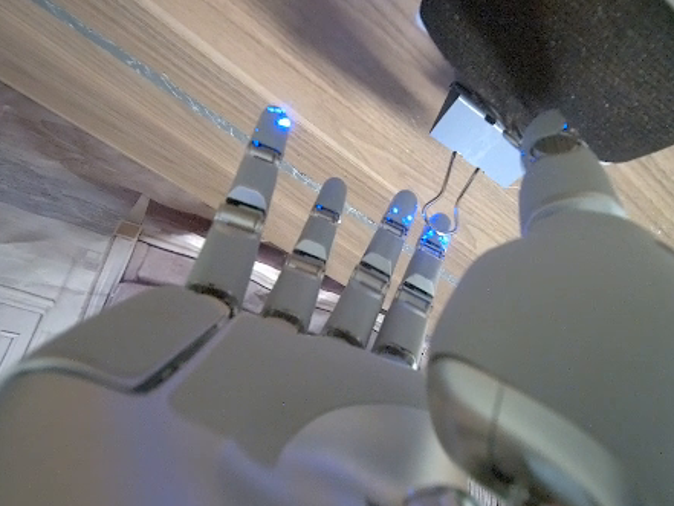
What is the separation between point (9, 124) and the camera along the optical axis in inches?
18.08

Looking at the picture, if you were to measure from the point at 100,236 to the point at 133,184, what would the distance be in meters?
0.084

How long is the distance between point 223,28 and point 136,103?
186 millimetres

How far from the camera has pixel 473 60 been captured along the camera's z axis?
0.423ft

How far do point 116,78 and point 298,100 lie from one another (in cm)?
20.3

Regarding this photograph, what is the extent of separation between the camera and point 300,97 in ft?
0.796

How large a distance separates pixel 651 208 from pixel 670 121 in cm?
10.0

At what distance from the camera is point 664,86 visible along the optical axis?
105mm

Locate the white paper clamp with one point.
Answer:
[477,138]

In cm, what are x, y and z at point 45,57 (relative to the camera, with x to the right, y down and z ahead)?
(-28.2, -17.6, 36.1)

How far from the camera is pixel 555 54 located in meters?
0.113

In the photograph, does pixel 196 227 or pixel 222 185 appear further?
pixel 196 227

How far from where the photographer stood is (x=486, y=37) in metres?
0.120

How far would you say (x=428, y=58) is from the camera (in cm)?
17.3

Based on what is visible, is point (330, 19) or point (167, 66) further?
point (167, 66)

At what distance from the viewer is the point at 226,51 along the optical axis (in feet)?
0.780

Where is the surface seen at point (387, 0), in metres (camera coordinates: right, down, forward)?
(0.024, -0.109, 0.159)

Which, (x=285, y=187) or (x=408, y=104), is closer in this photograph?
(x=408, y=104)
